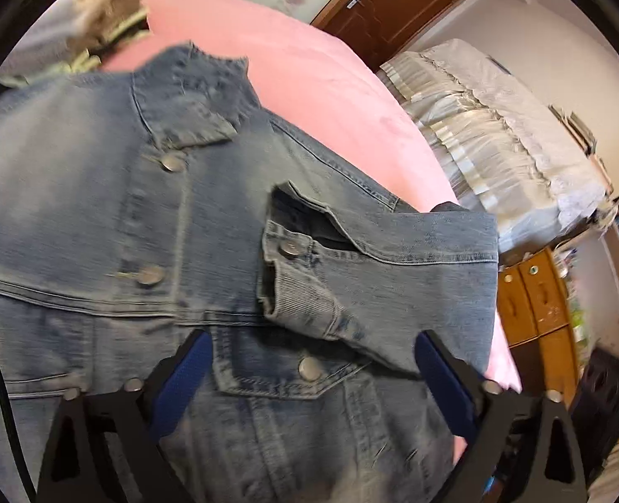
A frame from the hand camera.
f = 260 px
| the spot at (282,350) depth from viewpoint | 15 cm |
| estimated depth of the spot at (319,253) | 21 cm |
| dist the spot at (212,210) to the spot at (345,129) | 29 cm |
| estimated 3D distance, the spot at (499,189) to the spot at (282,350) | 109 cm |
| camera depth of the spot at (212,210) | 17 cm |
| farther one between the spot at (345,129) and the spot at (432,116) | The spot at (432,116) |
